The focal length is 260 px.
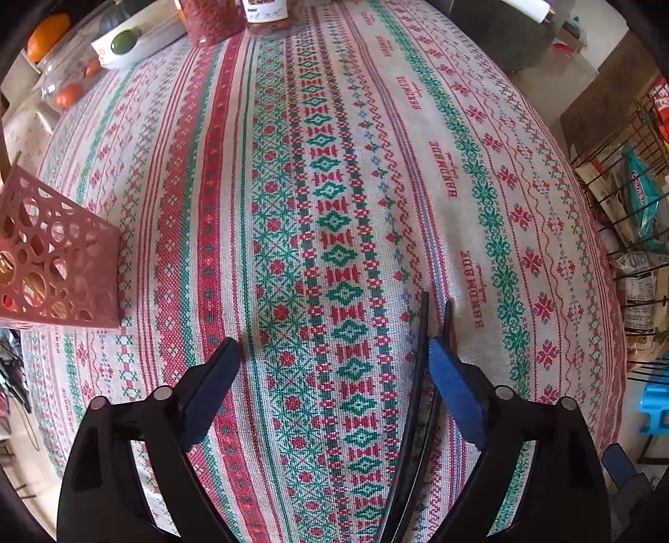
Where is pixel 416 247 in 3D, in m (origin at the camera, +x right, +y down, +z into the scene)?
(0.041, -0.013, 0.125)

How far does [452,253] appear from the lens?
123 millimetres

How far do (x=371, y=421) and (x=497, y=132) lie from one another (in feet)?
0.670

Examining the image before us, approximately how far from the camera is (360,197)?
0.131m

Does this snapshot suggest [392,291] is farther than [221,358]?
Yes

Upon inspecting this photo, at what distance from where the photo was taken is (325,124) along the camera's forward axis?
0.462ft

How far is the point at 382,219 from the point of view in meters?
0.126

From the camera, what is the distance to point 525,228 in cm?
12.4

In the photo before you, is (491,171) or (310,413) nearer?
(310,413)

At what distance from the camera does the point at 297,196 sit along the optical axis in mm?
132

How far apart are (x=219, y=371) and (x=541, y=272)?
17.7cm

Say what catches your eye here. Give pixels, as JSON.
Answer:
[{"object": "pink perforated holder", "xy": [54, 259]}, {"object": "white tray", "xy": [138, 40]}]

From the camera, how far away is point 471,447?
9.8 centimetres

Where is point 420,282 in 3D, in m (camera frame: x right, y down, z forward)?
(0.041, 0.005, 0.120)

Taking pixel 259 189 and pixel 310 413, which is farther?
pixel 259 189

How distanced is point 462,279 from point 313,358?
0.273 feet

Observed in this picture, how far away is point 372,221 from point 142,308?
0.140m

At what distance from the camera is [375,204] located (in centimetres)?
12.9
